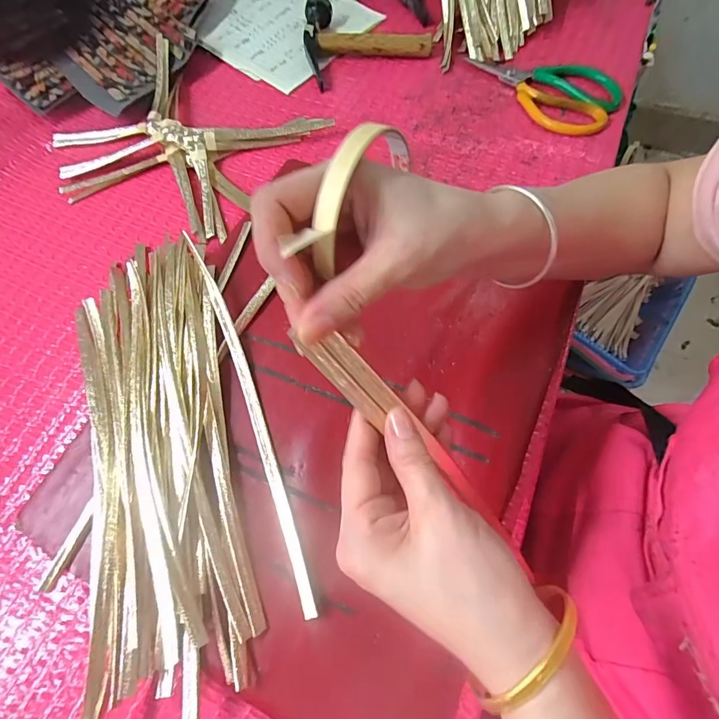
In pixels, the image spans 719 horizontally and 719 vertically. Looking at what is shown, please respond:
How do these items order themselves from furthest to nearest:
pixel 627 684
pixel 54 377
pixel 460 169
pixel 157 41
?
pixel 157 41 > pixel 460 169 > pixel 54 377 > pixel 627 684

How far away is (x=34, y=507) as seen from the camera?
29.7cm

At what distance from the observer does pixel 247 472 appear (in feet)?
0.988

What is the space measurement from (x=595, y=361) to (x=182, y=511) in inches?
37.88

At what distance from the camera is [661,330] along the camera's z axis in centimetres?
95.2

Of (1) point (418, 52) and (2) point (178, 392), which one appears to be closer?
(2) point (178, 392)

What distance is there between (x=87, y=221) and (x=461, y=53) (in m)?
0.479

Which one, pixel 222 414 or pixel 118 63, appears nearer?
pixel 222 414

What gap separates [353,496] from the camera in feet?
0.566

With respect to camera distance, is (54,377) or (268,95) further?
(268,95)

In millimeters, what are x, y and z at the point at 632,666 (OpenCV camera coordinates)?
(195, 220, 297)

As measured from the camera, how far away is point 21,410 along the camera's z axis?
1.150 feet

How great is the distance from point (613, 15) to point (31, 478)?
80.7cm

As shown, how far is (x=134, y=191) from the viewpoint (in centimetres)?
44.7

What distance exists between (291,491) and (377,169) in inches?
8.62

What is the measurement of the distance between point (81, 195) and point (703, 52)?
1687mm

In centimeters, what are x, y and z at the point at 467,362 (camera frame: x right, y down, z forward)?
(8.5, 0.2, 32.8)

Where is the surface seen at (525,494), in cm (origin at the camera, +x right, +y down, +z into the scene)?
(12.3, 9.9, 30.5)

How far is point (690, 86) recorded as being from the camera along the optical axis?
1.289 metres

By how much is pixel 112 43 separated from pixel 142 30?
40mm

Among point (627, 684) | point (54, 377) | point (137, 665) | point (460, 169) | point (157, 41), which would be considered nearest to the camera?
point (137, 665)

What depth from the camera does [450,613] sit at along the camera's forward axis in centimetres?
14.9

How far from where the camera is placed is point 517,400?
12.31 inches
